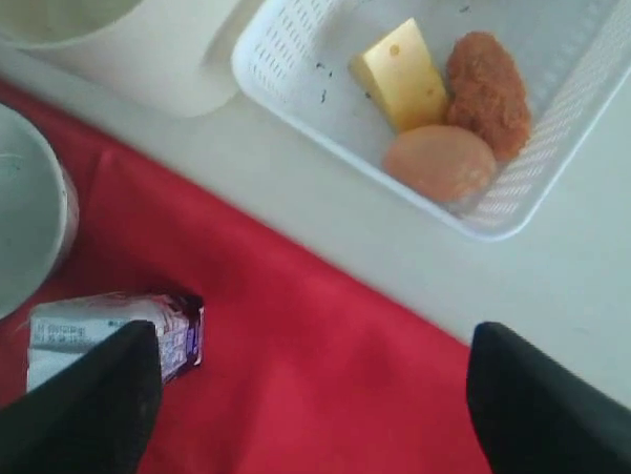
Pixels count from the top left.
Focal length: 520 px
Measured from the camera, pixel (211, 237) is 31 cm away.
Pixel (66, 432) lies at roughly 8 cm from the camera.
The estimated distance from pixel (542, 97) to pixel (288, 240) is 17 cm.
When pixel (511, 228) and pixel (288, 240) are compared by distance to the camera, the closer is pixel (511, 228).
Relative to the camera, pixel (541, 356) sits at a depth of 10 cm.
Along the camera's viewing axis, pixel (542, 97) is 29 cm out.
